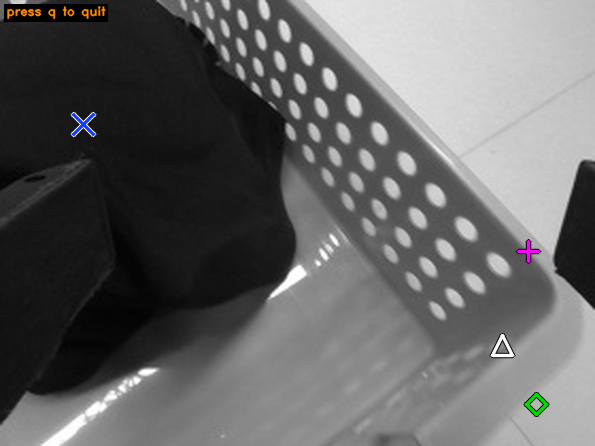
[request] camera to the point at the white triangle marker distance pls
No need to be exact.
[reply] About 131 mm.
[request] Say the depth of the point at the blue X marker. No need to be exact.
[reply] About 136 mm.
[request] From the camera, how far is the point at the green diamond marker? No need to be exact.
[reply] Its depth is about 193 mm.
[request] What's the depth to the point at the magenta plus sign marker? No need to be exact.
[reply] About 132 mm from the camera.
